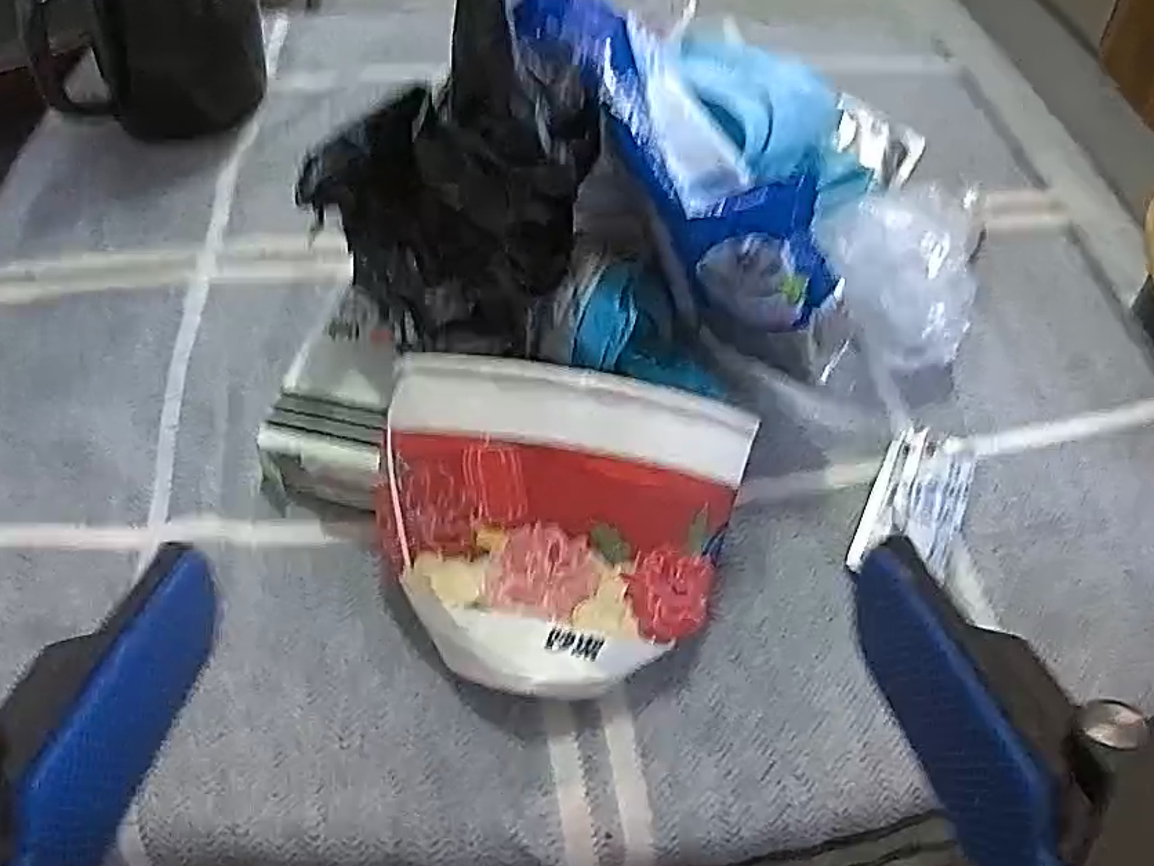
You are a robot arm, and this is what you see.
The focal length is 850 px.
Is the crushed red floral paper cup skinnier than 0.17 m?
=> yes
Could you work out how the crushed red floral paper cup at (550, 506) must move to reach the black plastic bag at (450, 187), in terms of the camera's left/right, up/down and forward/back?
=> left: 0.025 m, then up: 0.080 m, then forward: 0.011 m
